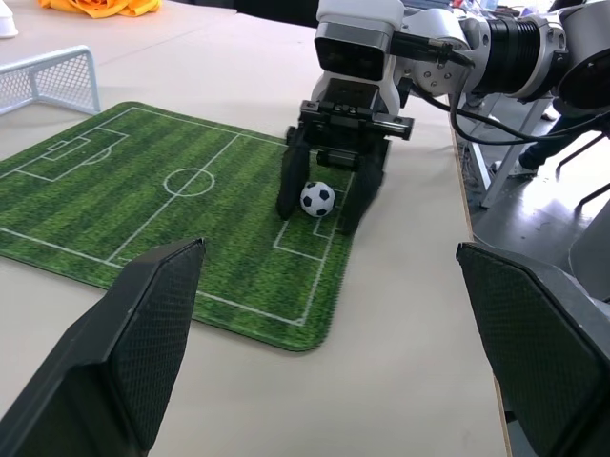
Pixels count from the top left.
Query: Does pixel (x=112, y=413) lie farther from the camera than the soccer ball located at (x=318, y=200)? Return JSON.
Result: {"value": false}
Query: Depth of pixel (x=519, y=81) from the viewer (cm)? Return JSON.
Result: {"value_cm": 30.2}
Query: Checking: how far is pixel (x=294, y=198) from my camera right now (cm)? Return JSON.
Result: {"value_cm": 24.3}
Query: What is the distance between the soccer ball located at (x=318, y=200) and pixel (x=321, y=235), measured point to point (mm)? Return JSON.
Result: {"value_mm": 24}
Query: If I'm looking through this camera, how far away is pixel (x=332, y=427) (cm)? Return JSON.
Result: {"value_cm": 14.5}
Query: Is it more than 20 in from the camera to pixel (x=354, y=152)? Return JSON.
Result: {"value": false}
